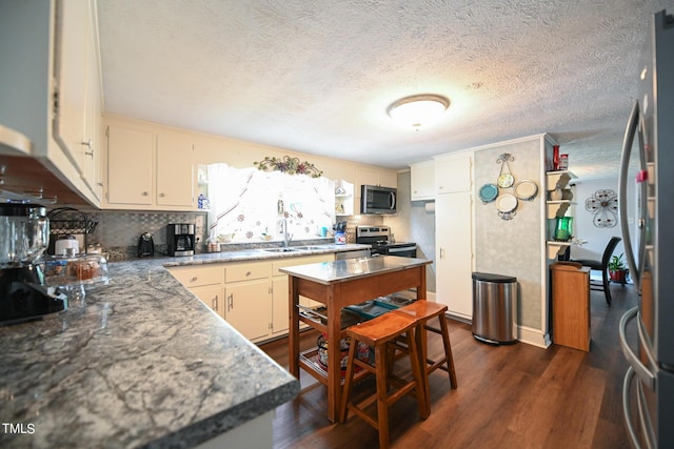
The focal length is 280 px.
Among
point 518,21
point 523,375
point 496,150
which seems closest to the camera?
point 518,21

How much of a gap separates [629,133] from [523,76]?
3.09 feet

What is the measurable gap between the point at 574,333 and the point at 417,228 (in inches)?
93.4

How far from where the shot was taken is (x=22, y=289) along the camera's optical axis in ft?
3.20

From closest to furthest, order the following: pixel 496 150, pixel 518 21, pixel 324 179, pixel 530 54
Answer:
pixel 518 21 → pixel 530 54 → pixel 496 150 → pixel 324 179

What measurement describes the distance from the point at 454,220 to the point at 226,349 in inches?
136

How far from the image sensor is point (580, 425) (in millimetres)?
1750

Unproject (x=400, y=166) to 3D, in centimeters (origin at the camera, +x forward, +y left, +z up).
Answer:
(475, -109, 99)

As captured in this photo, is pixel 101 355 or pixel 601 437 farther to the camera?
pixel 601 437

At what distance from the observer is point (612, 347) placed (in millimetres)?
2830

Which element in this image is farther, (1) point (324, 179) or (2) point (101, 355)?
(1) point (324, 179)

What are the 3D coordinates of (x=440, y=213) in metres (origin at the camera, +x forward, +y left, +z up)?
(3.77, -1.41, 0.14)

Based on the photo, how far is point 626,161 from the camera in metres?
1.04

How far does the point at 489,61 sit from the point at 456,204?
7.23 ft

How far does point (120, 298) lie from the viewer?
1.31 m

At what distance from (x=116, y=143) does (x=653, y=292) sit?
3437 mm

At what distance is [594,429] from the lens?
1713mm

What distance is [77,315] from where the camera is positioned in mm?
1047

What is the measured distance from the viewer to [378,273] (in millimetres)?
2076

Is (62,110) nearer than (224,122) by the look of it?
Yes

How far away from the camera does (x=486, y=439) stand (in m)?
1.64

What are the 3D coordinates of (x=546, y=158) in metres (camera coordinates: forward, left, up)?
(2.96, -2.23, 0.71)

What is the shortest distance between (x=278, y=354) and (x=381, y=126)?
2.43 m
